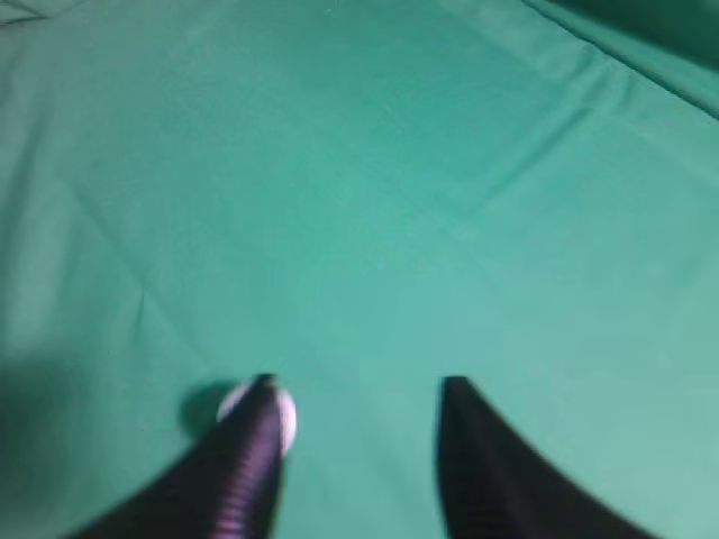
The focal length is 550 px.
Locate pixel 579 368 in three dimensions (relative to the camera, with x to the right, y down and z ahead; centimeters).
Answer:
(12.9, 7.1, 33.0)

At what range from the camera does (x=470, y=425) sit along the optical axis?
0.311 ft

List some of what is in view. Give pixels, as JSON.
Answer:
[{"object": "ball", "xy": [283, 418]}]

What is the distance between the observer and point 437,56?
17.63 inches

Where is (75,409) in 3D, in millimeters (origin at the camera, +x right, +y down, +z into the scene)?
(-168, 94, 326)

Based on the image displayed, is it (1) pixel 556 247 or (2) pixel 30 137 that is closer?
(1) pixel 556 247

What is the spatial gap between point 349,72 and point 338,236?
15.1cm

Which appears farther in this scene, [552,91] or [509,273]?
[552,91]

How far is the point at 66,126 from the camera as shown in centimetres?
43.0

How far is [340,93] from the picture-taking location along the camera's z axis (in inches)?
17.19

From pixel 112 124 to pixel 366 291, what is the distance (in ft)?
0.798

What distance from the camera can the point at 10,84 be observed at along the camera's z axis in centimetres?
45.0

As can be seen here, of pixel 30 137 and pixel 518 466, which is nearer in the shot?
pixel 518 466

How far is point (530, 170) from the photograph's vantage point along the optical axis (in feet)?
1.294

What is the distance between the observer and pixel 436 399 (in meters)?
0.326

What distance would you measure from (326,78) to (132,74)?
0.525 feet

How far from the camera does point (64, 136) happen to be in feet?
1.396

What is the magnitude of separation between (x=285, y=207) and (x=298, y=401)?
0.445ft
